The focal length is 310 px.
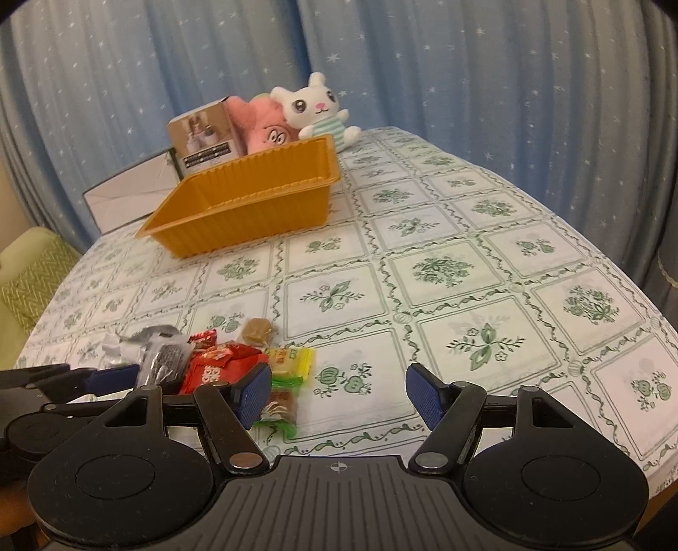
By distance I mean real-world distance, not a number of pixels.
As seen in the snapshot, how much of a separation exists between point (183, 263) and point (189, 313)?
12.1cm

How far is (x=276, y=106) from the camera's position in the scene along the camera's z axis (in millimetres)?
574

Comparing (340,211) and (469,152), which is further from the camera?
(469,152)

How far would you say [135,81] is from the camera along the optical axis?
0.689 m

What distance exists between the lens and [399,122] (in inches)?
30.74

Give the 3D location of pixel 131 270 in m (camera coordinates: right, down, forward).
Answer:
(-0.323, -0.035, 0.418)

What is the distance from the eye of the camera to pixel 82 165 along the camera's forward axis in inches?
36.16

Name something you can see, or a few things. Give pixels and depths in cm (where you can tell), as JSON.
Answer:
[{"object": "green cushion", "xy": [30, 279]}, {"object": "yellow-green packet", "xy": [288, 364], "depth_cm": 21.2}]

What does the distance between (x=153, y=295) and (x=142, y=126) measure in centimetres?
83.4

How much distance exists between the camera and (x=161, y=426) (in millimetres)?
63

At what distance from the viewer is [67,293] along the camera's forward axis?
42.9cm

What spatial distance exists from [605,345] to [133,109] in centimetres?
123.3

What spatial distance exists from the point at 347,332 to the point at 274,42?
76.6cm

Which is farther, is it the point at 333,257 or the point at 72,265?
the point at 72,265

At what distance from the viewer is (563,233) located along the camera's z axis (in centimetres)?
26.4

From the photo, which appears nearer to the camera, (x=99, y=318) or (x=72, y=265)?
(x=99, y=318)

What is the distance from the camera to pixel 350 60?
637 millimetres

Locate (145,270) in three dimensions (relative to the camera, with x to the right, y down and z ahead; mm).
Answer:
(-286, -34, 406)
